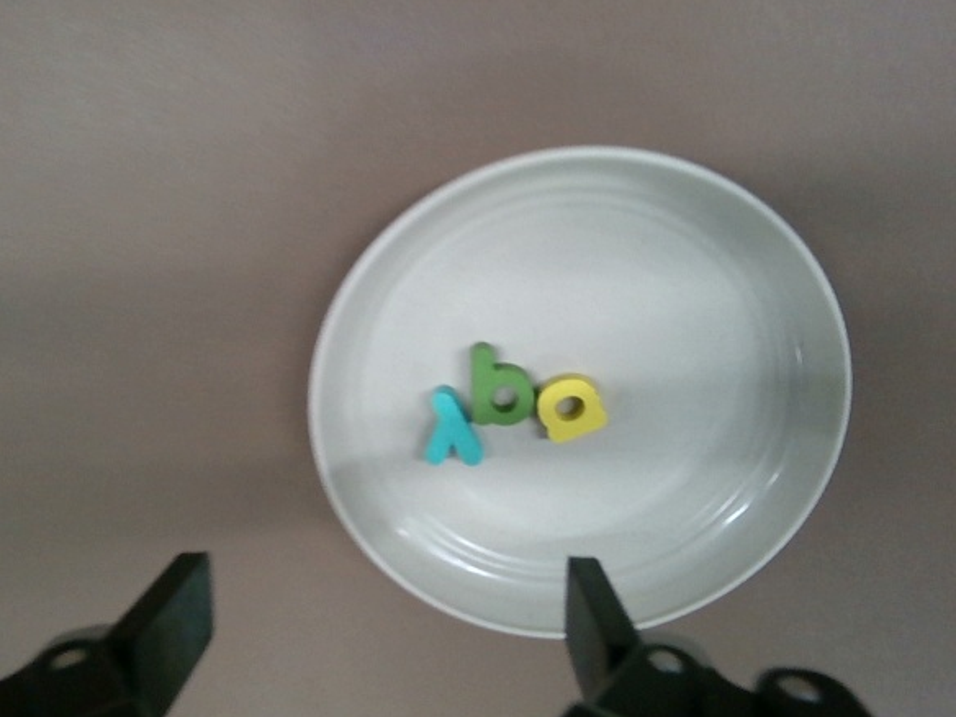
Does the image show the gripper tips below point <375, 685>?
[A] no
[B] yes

A

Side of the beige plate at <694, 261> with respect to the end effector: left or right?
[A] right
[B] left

A

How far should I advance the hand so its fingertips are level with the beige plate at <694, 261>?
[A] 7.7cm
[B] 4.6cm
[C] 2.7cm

A

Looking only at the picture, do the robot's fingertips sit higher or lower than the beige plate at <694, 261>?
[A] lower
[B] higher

A

